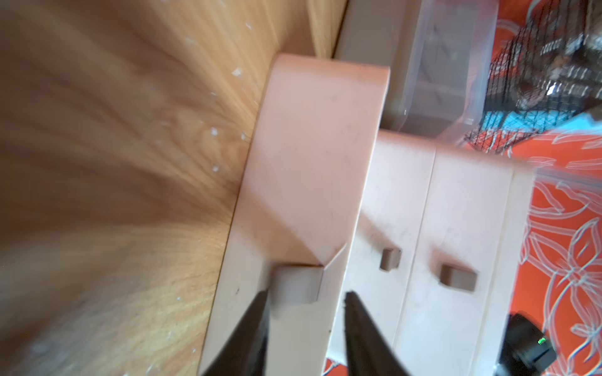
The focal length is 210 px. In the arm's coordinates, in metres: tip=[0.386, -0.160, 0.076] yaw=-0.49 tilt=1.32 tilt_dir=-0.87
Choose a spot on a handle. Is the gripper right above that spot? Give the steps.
Handle: pixel (297, 285)
Spot straight below the gripper: (191, 265)
Error right in the picture ≈ 0.011 m
Error up in the picture ≈ -0.018 m
Picture right, in the arm's axes = (cos(yaw), sin(yaw)) = (cos(-0.49), sin(-0.49)) = (0.882, -0.471)
Picture up, in the arm's axes = (-sin(yaw), cos(yaw)) = (0.471, 0.882)
Move = error right * picture right + error up * picture up = 0.011 * (0.882, -0.471) + (-0.018) * (0.471, 0.882) = (0.001, -0.021) m
Target = tip + move = (0.386, -0.160) + (0.001, -0.021) = (0.387, -0.181) m
Distance to move = sqrt(0.001^2 + (-0.021)^2) = 0.021 m
Lined up (within 0.02 m)? 0.021 >= 0.02, so no
